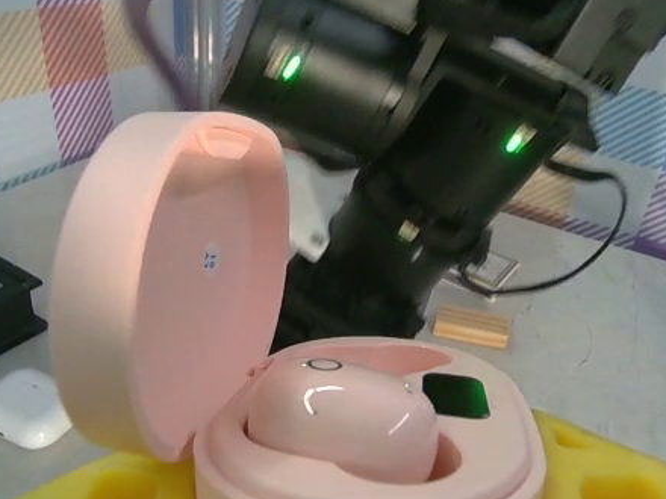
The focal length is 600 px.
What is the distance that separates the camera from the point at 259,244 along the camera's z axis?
94 millimetres

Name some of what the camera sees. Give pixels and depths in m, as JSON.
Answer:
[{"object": "pink pebble-shaped plastic charging case", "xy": [348, 496], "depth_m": 0.052}, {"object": "round lid", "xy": [174, 288], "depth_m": 0.072}, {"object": "small wooden block", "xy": [473, 327], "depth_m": 0.483}, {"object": "grey table", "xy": [621, 347], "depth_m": 0.501}]

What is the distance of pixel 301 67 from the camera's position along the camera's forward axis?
0.605ft

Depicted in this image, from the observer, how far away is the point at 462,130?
0.687 ft

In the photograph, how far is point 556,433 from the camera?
0.08 meters

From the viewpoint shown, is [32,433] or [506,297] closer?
[32,433]

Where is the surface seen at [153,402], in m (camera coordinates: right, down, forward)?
(-0.018, 0.016, 0.063)

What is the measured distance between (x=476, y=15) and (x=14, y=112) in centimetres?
61.3

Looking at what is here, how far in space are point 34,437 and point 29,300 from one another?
0.12 m

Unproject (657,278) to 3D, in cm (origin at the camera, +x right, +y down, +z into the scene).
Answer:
(34.1, 3.1, 60.4)

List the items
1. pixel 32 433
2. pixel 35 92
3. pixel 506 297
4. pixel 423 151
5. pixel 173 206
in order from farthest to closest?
pixel 35 92 → pixel 506 297 → pixel 32 433 → pixel 423 151 → pixel 173 206

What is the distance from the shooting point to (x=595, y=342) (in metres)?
0.50

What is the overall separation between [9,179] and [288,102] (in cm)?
59.2

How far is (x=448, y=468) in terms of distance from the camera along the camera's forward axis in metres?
0.06

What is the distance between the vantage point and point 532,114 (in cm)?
20.0

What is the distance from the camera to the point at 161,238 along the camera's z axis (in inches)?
2.64

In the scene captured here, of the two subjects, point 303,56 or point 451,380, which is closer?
point 451,380

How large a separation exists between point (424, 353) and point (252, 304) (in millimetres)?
28
